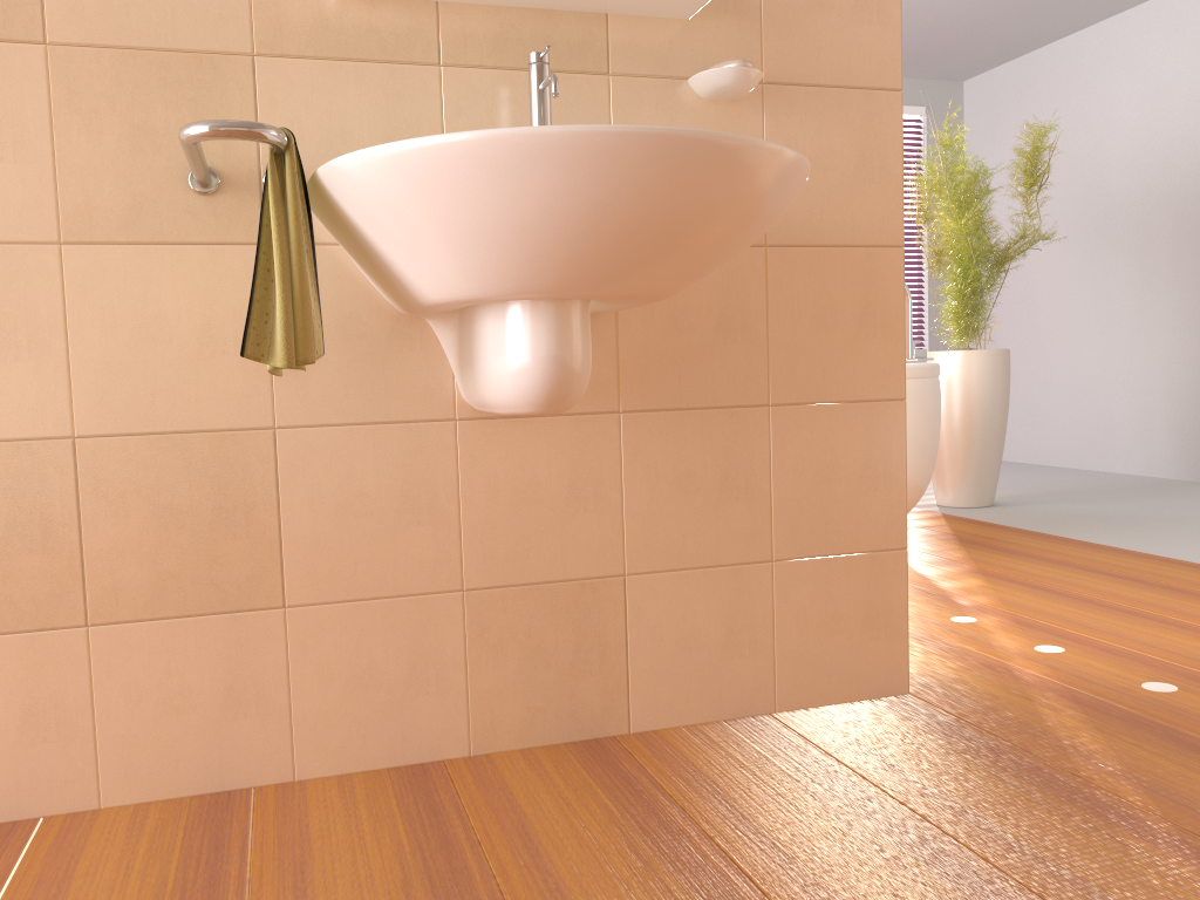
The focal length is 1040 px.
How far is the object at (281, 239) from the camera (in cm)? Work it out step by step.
Endpoints: (292, 132), (260, 363)
Actual span ≈ 30.4 cm
Apparent span = √((292 - 260)² + (363 - 132)²) = 233 px
Depth = focal length × actual span / apparent span = 1040 × 30.4 / 233 = 135.7 cm
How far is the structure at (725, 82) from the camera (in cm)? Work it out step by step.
Endpoints: (697, 93), (759, 69)
Actual span ≈ 10.6 cm
Apparent span = √((759 - 697)² + (93 - 69)²) = 66 px
Depth = focal length × actual span / apparent span = 1040 × 10.6 / 66 = 167.0 cm
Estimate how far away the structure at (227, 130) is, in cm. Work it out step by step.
Endpoints: (180, 143), (287, 143)
Actual span ≈ 13.8 cm
Apparent span = 287 - 180 = 107 px
Depth = focal length × actual span / apparent span = 1040 × 13.8 / 107 = 134.1 cm
